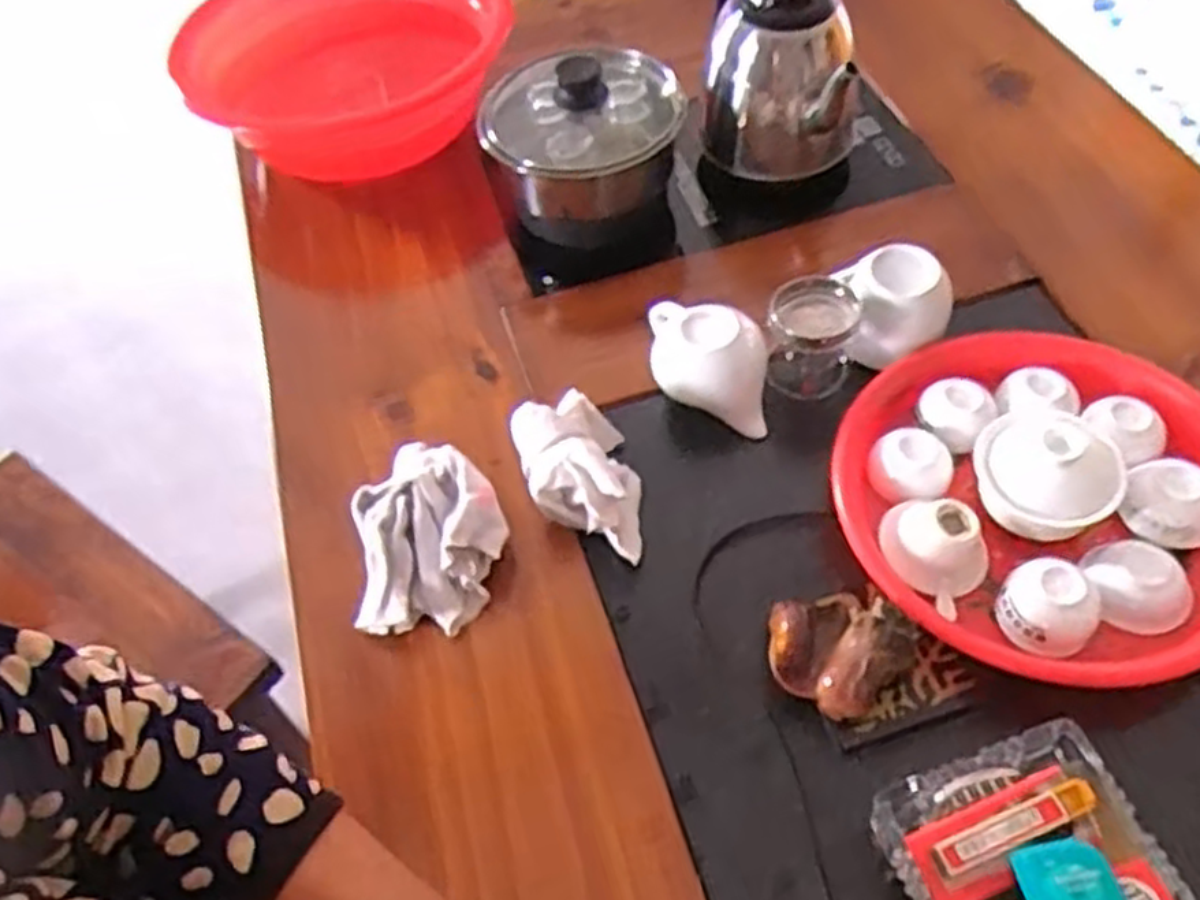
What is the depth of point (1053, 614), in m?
0.56
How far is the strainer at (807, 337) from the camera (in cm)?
70.6
